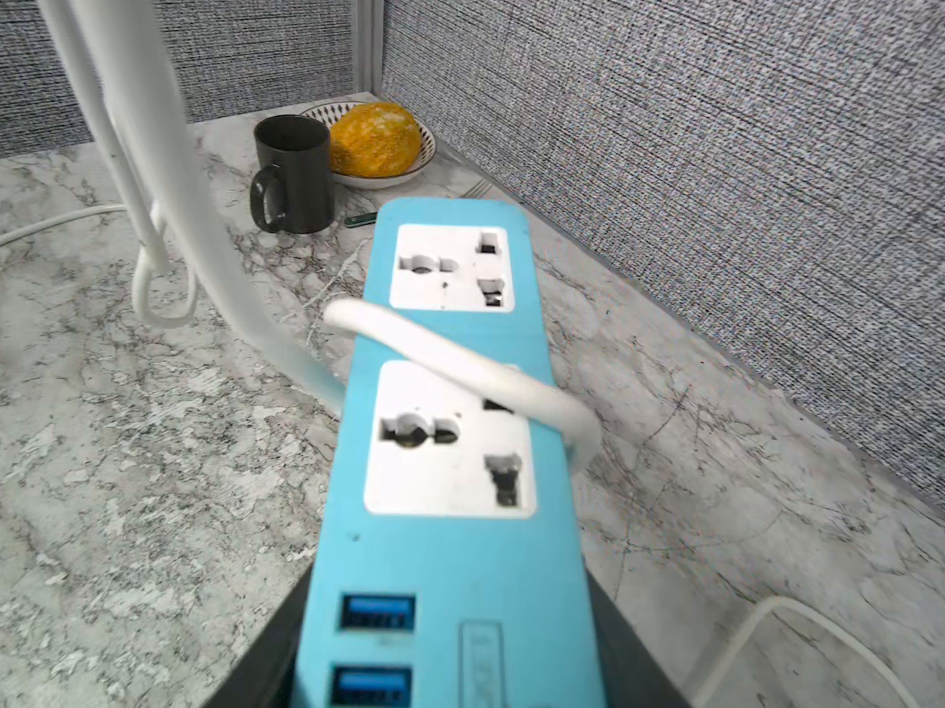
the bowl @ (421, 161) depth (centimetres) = 61
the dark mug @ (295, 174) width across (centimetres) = 8
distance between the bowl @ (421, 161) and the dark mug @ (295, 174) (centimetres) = 20
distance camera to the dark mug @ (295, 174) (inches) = 18
